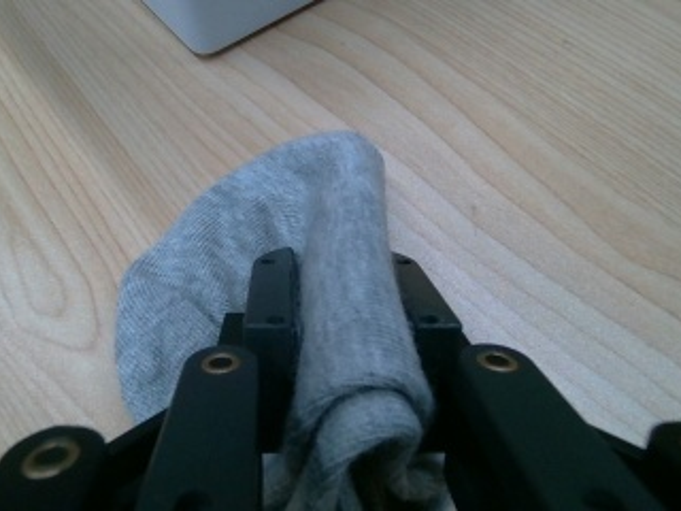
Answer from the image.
Q1. Can you tell how far pixel <594, 279> is from the camera (mm)? Just the number.
A1. 129

Q2. Can you tell how far pixel <54, 233> is from the camera (mm)? Just the number.
A2. 125

Q3. Can you tell how far pixel <592, 73> is from the camera (mm)? Just the number.
A3. 163

Q4. Can you tell how far pixel <3, 64> is from the camera (mm)? Just the number.
A4. 151

